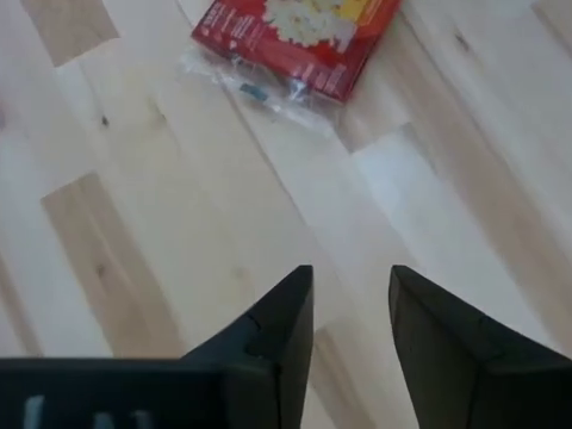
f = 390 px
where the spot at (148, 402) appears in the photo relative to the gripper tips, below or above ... below
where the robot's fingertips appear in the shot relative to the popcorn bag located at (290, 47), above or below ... below
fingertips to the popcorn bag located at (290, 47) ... 6.8 inches
